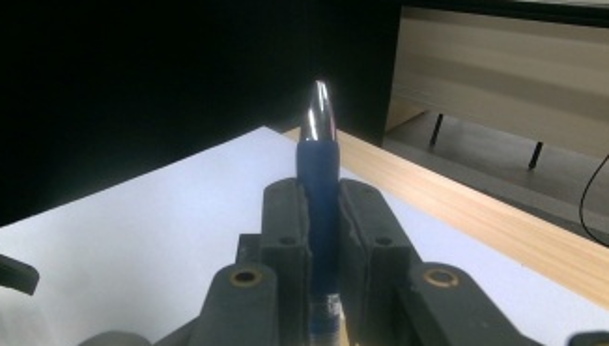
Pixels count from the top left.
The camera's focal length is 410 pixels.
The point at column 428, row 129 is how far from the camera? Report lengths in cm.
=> The depth is 201.7 cm.
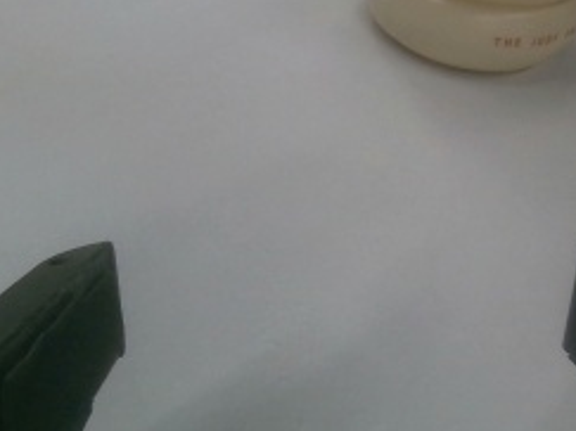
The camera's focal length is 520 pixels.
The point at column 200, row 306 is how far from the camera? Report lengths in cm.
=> The depth is 15.2 cm.
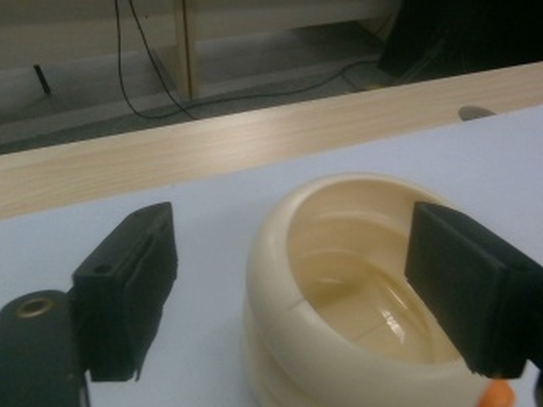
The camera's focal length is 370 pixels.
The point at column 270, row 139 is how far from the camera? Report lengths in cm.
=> The depth is 36.2 cm.
